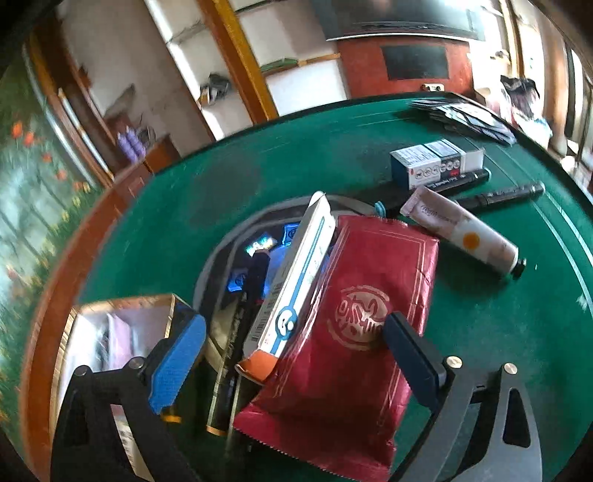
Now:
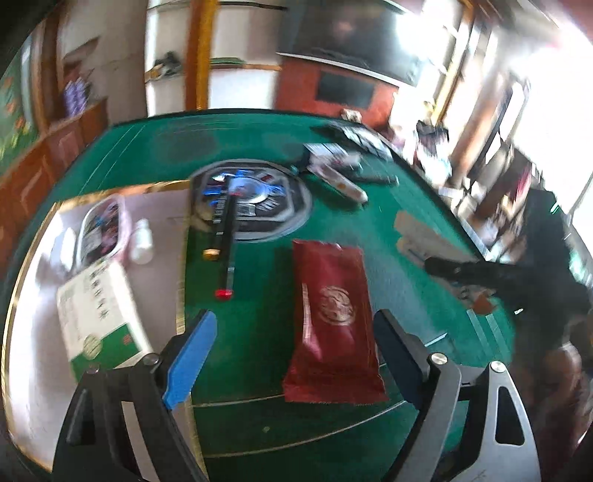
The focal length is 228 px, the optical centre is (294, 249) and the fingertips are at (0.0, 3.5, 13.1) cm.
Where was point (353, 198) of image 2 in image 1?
[495, 266]
